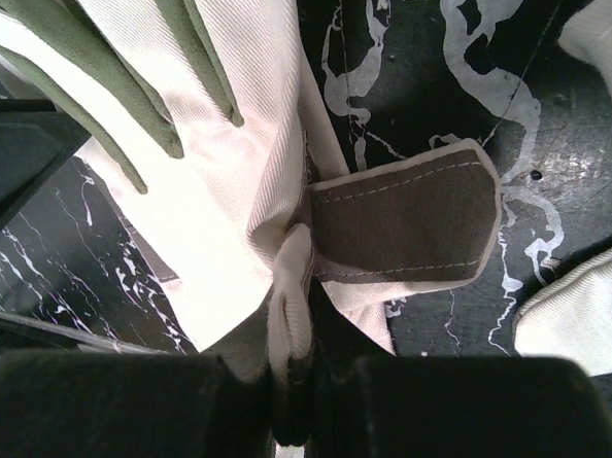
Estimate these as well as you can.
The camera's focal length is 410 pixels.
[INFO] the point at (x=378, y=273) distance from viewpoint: 146 millimeters
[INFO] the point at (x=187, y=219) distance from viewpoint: 173 millimeters
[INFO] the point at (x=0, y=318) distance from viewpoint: 426 millimeters
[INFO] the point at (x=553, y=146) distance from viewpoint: 116 millimeters
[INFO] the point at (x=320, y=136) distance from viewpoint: 138 millimeters
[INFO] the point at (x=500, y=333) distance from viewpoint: 164 millimeters
